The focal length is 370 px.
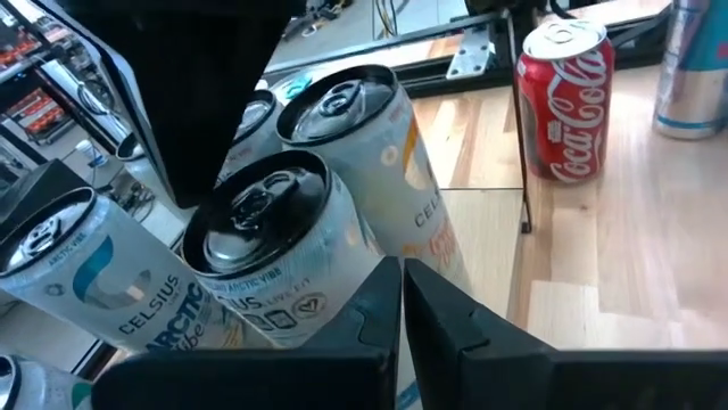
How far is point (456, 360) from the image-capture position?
6.0 cm

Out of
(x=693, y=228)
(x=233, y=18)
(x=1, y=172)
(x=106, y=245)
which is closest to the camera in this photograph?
(x=233, y=18)

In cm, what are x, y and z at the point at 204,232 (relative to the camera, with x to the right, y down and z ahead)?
(-5.3, 0.8, 11.9)

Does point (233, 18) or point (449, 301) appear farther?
point (233, 18)

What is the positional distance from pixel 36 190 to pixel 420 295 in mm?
2537

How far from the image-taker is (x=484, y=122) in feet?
1.416

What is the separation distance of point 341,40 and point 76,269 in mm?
3407

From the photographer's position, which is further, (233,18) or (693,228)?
(693,228)

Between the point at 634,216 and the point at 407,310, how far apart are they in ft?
0.906

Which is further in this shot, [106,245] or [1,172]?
[1,172]

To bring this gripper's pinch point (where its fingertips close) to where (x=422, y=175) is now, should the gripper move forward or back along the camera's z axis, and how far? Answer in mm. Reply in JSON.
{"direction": "forward", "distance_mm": 51}

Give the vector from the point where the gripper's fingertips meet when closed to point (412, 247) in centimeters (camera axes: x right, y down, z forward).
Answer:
(1.1, -0.1, 5.9)

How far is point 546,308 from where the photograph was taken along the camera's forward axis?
262 mm

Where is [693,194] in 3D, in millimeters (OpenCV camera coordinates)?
(248, -11, 277)

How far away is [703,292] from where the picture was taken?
0.232 metres

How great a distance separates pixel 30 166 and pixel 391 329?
11.679 ft

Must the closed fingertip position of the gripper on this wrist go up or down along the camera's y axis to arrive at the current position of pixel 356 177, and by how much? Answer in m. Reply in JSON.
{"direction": "up", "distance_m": 0.031}

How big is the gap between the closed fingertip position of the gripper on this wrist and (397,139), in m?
0.056

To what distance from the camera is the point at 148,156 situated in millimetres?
124

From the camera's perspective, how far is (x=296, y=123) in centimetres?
15.5

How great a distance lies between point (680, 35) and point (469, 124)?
20.5 cm

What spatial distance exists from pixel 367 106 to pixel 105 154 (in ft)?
12.564

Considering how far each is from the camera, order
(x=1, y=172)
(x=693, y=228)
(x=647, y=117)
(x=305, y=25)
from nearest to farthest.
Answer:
(x=693, y=228) → (x=647, y=117) → (x=1, y=172) → (x=305, y=25)

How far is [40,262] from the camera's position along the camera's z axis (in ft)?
0.511

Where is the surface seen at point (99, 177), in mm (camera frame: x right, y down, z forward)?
(-2171, -252, 2960)

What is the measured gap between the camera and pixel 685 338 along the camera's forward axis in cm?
21.9

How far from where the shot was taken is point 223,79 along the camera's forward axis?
0.109m
